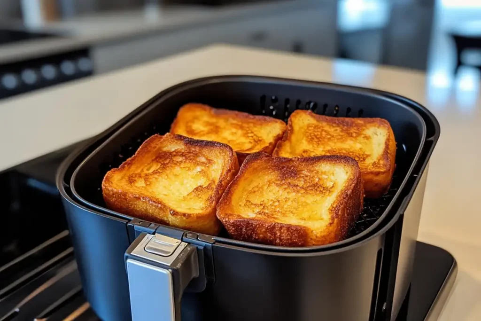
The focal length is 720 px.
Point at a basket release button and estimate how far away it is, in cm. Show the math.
Pixel: (162, 245)
Opposite edges: (145, 246), (180, 243)
Apparent size = √((180 − 145)² + (246 − 243)²) = 35 px
True size ≈ 2.2 cm
Depth = focal length × true size ÷ apparent size = 720 × 2.2 ÷ 35 = 45.3 cm
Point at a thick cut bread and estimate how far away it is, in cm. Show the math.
Pixel: (292, 200)
Opposite edges: (217, 208), (362, 193)
Apparent size = √((362 − 217)² + (208 − 193)²) = 146 px
True size ≈ 10.8 cm
Depth = focal length × true size ÷ apparent size = 720 × 10.8 ÷ 146 = 53.3 cm
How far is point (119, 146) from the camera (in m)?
0.610
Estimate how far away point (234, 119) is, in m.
0.680
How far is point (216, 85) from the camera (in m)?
0.713
